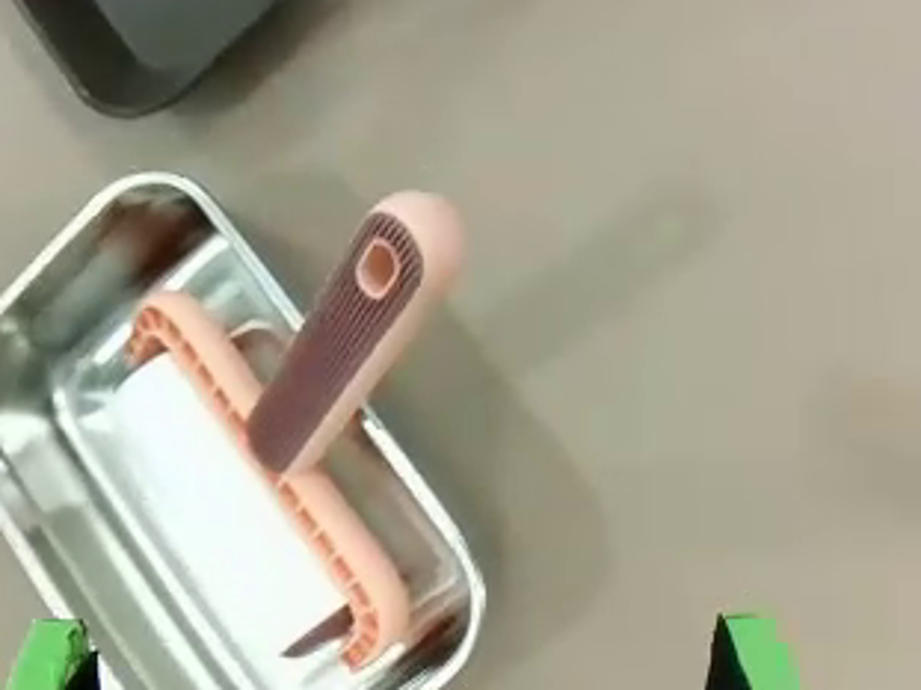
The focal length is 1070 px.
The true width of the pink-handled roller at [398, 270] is 1.0 inches.
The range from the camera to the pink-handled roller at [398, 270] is 9.4 inches.
